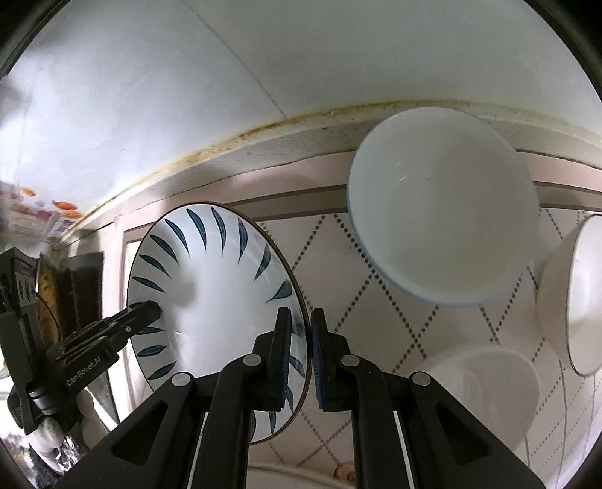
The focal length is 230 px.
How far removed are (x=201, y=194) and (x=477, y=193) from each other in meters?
0.272

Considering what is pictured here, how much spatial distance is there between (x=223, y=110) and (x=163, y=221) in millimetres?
97

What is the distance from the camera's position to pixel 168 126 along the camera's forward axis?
0.503 ft

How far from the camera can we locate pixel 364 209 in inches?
4.65

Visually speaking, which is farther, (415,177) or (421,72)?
(415,177)

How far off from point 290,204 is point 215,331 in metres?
0.123

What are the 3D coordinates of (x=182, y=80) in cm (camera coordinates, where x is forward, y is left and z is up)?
(10.6, 7.9, 11.4)

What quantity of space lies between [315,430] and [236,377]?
0.536ft

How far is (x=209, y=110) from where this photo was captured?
143 millimetres

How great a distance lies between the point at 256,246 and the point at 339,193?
8.8 cm

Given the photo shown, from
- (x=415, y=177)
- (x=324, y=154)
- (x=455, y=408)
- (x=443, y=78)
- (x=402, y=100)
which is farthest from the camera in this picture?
(x=324, y=154)

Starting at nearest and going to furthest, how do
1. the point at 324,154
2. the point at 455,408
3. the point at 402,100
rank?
the point at 455,408 → the point at 402,100 → the point at 324,154

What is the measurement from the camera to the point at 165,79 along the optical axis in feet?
0.329

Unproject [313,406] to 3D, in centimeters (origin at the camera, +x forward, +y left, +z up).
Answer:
(16.8, -1.1, -13.4)

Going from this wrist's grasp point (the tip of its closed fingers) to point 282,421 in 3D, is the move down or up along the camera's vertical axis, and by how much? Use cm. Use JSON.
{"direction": "down", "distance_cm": 6.3}

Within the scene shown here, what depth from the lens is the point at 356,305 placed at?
0.169m

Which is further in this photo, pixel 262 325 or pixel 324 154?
pixel 324 154

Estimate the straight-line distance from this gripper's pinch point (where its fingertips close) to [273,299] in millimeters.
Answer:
21

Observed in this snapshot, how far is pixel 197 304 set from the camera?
6.63 inches

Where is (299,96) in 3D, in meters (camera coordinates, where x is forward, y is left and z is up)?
(0.136, 0.001, 0.109)

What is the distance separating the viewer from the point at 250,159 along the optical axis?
197 millimetres

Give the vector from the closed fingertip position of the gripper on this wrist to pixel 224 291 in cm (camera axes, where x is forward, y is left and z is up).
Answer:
(2.8, 5.6, 0.8)

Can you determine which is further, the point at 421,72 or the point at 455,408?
the point at 421,72

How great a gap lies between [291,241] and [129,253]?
0.291m

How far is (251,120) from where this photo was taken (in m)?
0.161

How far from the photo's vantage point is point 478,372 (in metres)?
0.123

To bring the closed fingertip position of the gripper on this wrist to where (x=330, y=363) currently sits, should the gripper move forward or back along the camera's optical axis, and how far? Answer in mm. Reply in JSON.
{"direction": "back", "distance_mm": 56}
